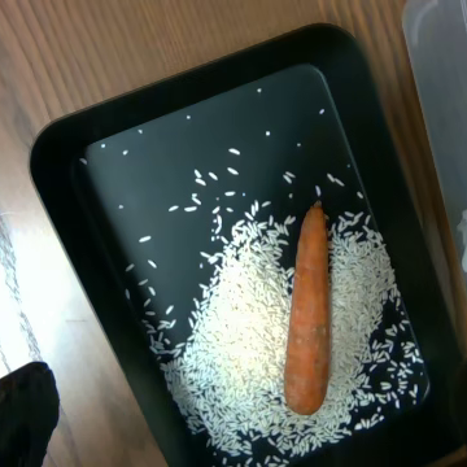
sideways offset the shallow black rectangular tray near 306,60 vs gripper
Roughly is fine.
=> Just about 35 millimeters right.
sideways offset the carrot near 309,326 vs gripper
Roughly is fine.
=> Just about 36 millimeters right.
Is the shallow black rectangular tray near 306,60 higher or lower than the gripper's aim point in the wrist camera, and by what distance? Roughly is fine.
=> Moving 55 millimeters up aligns it.
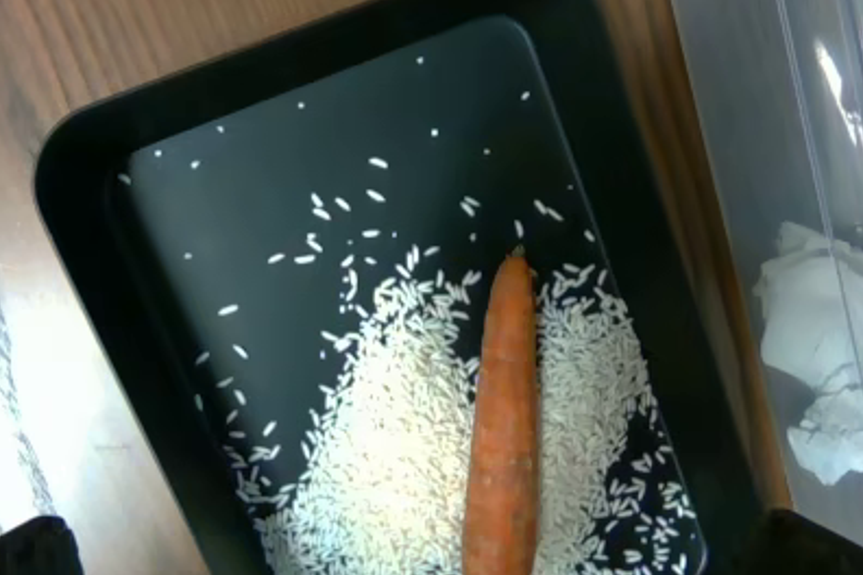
sideways offset the shallow black rectangular tray near 456,79 vs gripper
Roughly is fine.
=> Just about 19 millimeters right.
sideways offset the carrot near 500,499 vs gripper
Roughly is fine.
=> Just about 34 millimeters right.
Is the shallow black rectangular tray near 456,79 higher or lower than the gripper's aim point in the wrist camera, and by what distance? Roughly is fine.
=> Moving 31 millimeters up aligns it.
